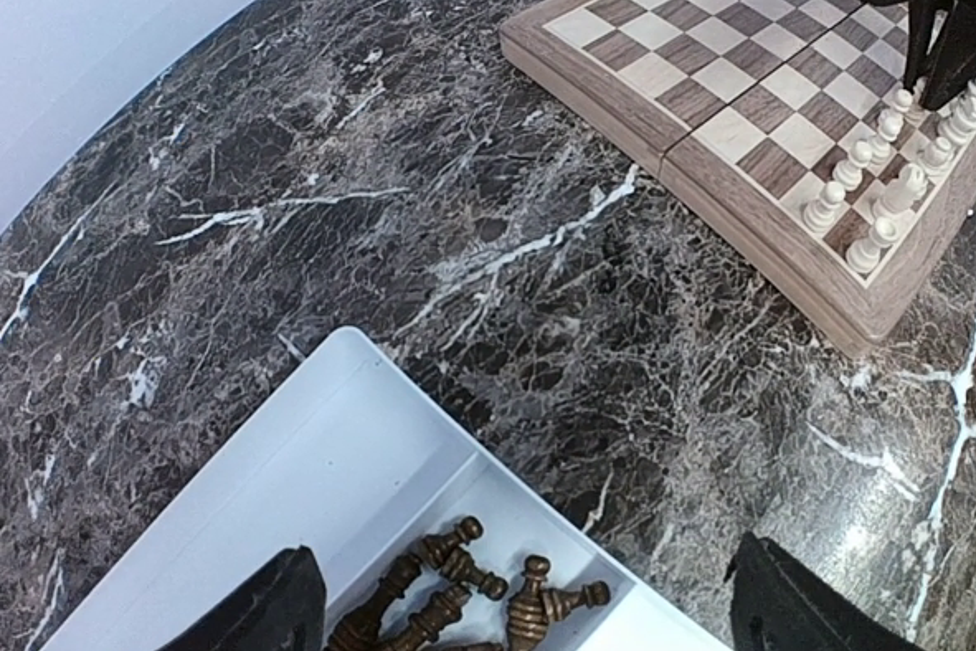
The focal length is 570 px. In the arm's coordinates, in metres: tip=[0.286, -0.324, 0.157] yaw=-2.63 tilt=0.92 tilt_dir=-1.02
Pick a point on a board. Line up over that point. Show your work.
Board: pixel (717, 55)
Going straight down, the gripper lands at: (544, 570)
Gap right in the picture ≈ 0.116 m
Gap up in the picture ≈ 0.268 m
Picture right, in the arm's axes = (cos(yaw), sin(yaw)) = (cos(-2.63), sin(-2.63)) = (-0.872, -0.490)
Picture up, in the arm's axes = (-sin(yaw), cos(yaw)) = (0.490, -0.872)
Move = gap right × picture right + gap up × picture up = 0.116 × (-0.872, -0.490) + 0.268 × (0.490, -0.872) = (0.030, -0.291) m
Goal = tip + move = (0.286, -0.324) + (0.030, -0.291) = (0.316, -0.615) m
Length of the move = √(0.030² + (-0.291)²) = 0.293 m
Lined up before the move (within 0.02 m)? 0.293 ≥ 0.02, so no
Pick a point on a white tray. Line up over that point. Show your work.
White tray: pixel (347, 466)
Going straight down, the gripper lands at: (544, 570)
Gap right in the picture ≈ -0.089 m
Gap up in the picture ≈ 0.045 m
Picture right, in the arm's axes = (cos(yaw), sin(yaw)) = (cos(-2.63), sin(-2.63)) = (-0.872, -0.490)
Picture up, in the arm's axes = (-sin(yaw), cos(yaw)) = (0.490, -0.872)
Move = gap right × picture right + gap up × picture up = -0.089 × (-0.872, -0.490) + 0.045 × (0.490, -0.872) = (0.100, 0.004) m
Goal = tip + move = (0.286, -0.324) + (0.100, 0.004) = (0.386, -0.320) m
Length of the move = √(0.100² + 0.004²) = 0.100 m
Lined up before the move (within 0.02 m)? 0.100 ≥ 0.02, so no
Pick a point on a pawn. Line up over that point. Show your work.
Pawn: pixel (819, 212)
Going straight down, the gripper lands at: (544, 570)
Gap right in the picture ≈ 0.142 m
Gap up in the picture ≈ 0.149 m
Picture right, in the arm's axes = (cos(yaw), sin(yaw)) = (cos(-2.63), sin(-2.63)) = (-0.872, -0.490)
Picture up, in the arm's axes = (-sin(yaw), cos(yaw)) = (0.490, -0.872)
Move = gap right × picture right + gap up × picture up = 0.142 × (-0.872, -0.490) + 0.149 × (0.490, -0.872) = (-0.051, -0.200) m
Goal = tip + move = (0.286, -0.324) + (-0.051, -0.200) = (0.235, -0.524) m
Length of the move = √((-0.051)² + (-0.200)²) = 0.206 m
Lined up before the move (within 0.02 m)? 0.206 ≥ 0.02, so no
